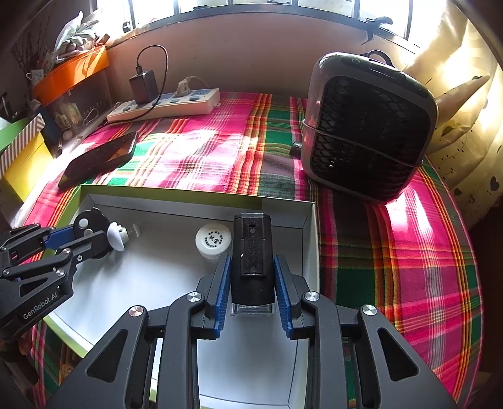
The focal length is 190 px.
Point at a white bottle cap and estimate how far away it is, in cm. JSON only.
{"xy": [213, 238], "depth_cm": 13.4}
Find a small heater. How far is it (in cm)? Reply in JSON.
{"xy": [371, 120], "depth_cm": 11.4}
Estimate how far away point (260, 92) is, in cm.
39.5
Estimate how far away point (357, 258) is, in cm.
14.3
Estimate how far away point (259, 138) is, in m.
0.246
